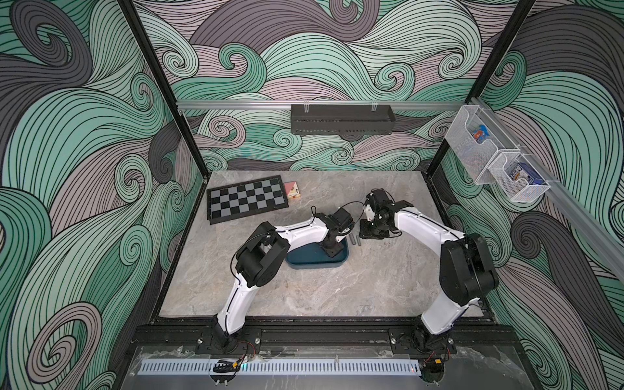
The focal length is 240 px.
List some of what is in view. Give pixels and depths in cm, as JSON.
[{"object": "white slotted cable duct", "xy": [380, 366], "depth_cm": 70.9}]
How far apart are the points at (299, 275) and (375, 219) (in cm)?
35.7
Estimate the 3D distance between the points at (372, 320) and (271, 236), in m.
0.518
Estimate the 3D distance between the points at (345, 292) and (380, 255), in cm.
20.8
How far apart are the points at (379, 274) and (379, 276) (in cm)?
0.8
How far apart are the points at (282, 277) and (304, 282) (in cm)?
8.2
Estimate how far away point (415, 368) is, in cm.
70.8
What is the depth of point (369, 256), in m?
0.940
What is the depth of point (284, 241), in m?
0.543
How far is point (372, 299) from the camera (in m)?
0.836
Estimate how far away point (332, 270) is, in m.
0.905
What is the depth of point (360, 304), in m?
0.828
